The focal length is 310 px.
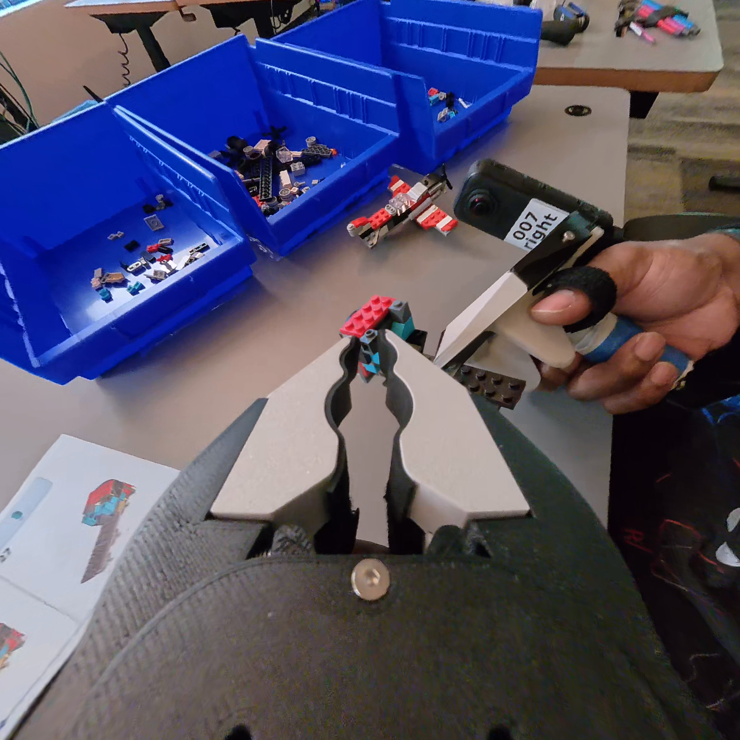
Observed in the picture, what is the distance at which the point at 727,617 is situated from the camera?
7.53 inches

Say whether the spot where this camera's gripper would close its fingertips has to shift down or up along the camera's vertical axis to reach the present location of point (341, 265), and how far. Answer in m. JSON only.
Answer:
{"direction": "up", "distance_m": 0.099}

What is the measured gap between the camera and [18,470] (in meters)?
0.261

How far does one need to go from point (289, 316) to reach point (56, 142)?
359 millimetres

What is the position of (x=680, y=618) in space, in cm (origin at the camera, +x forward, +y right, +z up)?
(20.2, 20.2, -16.2)

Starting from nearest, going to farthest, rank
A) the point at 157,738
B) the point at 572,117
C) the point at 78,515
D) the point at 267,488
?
the point at 157,738
the point at 267,488
the point at 78,515
the point at 572,117

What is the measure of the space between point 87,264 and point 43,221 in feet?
0.272

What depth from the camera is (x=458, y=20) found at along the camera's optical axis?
1.413 feet

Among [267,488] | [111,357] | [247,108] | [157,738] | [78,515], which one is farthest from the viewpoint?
[247,108]

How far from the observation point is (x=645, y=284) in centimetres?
17.4

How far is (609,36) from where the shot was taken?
65.4cm

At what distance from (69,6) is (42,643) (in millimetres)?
2743

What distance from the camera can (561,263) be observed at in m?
0.174

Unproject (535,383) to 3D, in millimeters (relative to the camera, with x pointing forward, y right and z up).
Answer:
(196, 104, -9)

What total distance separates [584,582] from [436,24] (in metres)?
0.670

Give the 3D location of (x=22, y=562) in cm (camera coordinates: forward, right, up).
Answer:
(22.2, -24.8, -13.7)

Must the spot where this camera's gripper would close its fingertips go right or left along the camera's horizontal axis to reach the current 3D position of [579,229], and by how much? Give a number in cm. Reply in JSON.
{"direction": "right", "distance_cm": 11.6}

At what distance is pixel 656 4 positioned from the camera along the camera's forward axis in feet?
2.229

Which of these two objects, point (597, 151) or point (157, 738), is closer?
point (157, 738)

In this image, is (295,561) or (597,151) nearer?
(295,561)

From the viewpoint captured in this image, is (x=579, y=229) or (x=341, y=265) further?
(x=341, y=265)

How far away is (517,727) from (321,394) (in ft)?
0.249

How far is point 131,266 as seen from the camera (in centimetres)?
36.7

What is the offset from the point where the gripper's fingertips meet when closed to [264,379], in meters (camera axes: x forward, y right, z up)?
(0.129, -0.096, -0.025)

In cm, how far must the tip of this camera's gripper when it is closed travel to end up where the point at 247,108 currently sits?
54.0

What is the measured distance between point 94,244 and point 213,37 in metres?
3.008

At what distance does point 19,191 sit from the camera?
0.366 metres
